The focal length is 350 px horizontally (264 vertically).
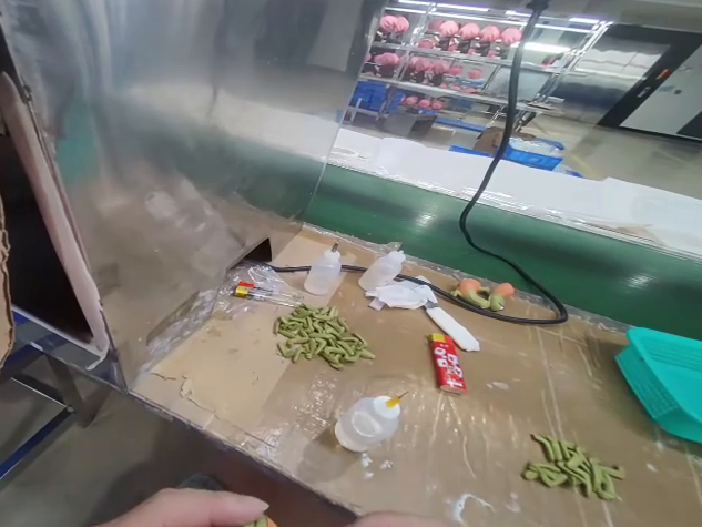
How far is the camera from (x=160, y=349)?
296 millimetres

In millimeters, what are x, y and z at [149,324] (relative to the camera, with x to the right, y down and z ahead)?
(-158, 66, 251)

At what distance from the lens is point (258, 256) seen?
0.477 m

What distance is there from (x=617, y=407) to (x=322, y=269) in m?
0.378

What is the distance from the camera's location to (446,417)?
39.1 centimetres

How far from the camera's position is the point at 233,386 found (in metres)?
0.326

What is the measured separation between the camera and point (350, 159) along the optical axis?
0.960 meters

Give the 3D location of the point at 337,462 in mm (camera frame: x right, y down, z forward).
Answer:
(-15, 219, 312)

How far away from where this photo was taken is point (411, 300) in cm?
50.6

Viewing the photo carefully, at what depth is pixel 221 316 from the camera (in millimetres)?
389

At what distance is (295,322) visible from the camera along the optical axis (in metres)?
0.409

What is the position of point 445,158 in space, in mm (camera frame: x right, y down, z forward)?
(289, -450, 1202)

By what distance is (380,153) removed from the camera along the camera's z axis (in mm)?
1072
